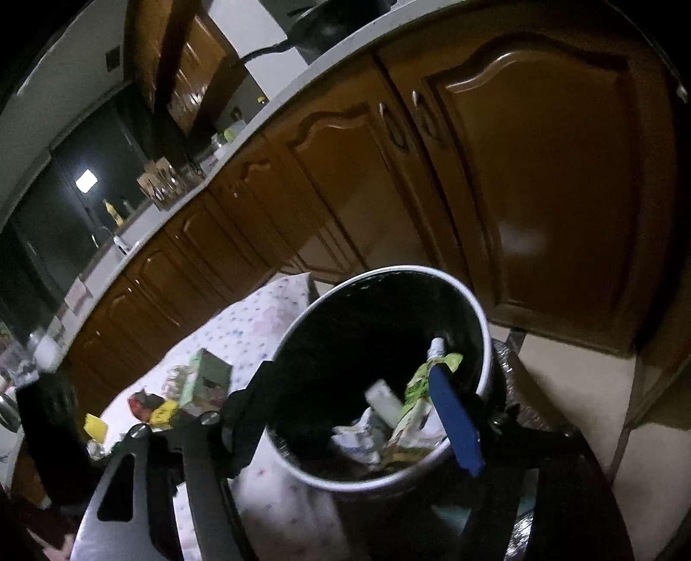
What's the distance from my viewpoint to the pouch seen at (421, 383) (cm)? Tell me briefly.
26.2 cm or so.
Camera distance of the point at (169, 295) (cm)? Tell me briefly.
Roughly 128.6 cm.
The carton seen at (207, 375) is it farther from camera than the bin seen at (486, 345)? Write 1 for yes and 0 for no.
1
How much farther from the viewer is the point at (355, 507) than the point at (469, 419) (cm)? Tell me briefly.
Roughly 9.9 cm.
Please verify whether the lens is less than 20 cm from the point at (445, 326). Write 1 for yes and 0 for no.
0
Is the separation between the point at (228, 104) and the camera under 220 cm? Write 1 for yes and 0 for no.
1
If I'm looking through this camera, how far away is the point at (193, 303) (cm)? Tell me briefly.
Maybe 139.1 cm.
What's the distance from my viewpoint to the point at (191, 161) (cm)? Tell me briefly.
About 148.7 cm.
